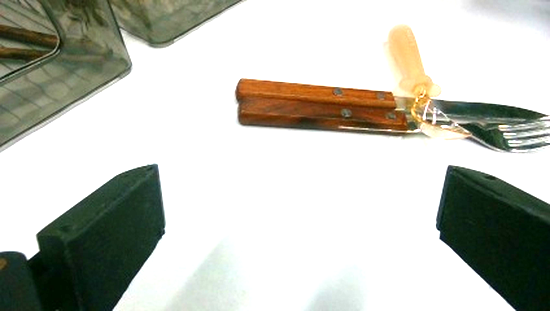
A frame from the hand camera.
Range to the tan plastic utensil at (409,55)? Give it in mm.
198

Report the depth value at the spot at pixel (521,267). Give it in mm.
61

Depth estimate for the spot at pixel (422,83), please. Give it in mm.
176

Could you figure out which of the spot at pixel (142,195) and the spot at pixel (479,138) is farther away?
spot at pixel (479,138)

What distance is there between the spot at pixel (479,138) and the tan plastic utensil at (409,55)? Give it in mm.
73

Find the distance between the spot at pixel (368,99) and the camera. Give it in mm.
171

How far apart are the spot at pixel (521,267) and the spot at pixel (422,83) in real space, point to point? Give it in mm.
140

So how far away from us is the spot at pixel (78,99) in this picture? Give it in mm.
163

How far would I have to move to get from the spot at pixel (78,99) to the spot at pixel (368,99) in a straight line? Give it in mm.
171

